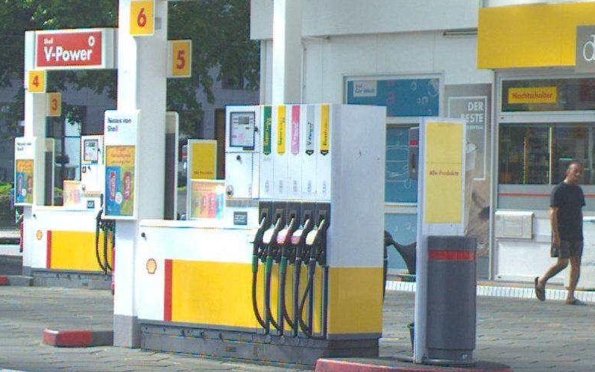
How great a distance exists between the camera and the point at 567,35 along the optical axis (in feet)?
110

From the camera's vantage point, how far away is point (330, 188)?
19.2m

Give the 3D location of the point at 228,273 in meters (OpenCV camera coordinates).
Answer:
(-0.53, 0.67, 20.13)

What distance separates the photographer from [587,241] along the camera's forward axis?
30780mm

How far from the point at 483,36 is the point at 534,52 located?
4.34ft

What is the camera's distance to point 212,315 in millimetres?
20277

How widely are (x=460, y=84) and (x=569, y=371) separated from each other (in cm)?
1592

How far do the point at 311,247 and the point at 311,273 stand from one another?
9.9 inches

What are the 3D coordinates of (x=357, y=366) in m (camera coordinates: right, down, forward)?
(0.42, 1.27, 18.43)

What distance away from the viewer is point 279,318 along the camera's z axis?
19.7 m

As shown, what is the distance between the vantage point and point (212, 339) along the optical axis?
20.2 meters

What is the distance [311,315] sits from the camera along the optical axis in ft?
63.3

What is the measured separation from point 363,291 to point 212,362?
4.95 feet

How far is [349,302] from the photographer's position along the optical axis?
19.0m

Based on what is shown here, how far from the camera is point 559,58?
33.7 metres

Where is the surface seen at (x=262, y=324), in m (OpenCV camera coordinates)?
(-0.27, 1.05, 19.78)
